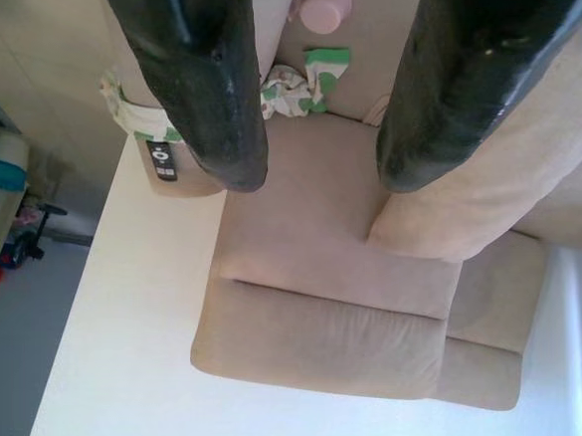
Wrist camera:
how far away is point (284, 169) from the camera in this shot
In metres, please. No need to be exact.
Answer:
Close to 0.88 metres.
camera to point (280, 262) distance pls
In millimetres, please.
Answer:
About 893 millimetres from the camera.
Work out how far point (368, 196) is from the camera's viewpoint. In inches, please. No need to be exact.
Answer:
Roughly 36 inches from the viewpoint.
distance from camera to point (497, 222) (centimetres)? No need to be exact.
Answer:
Estimated at 78 centimetres.
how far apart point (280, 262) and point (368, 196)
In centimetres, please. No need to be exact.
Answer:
The distance is about 25 centimetres.
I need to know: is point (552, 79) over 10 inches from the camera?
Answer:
yes
